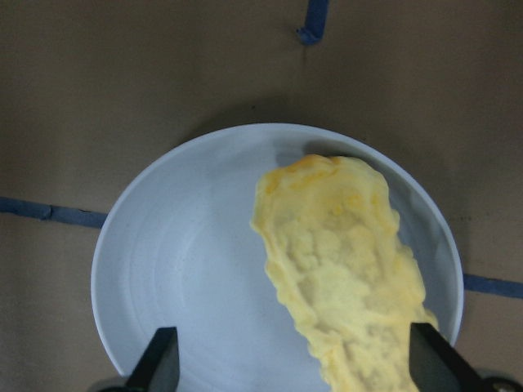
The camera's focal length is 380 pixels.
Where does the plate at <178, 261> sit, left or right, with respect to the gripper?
With the gripper as reference, the plate at <178, 261> sits to the left.
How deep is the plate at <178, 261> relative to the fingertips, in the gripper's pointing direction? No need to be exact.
The axial distance from the jaws to the plate at <178, 261> is 7 centimetres.
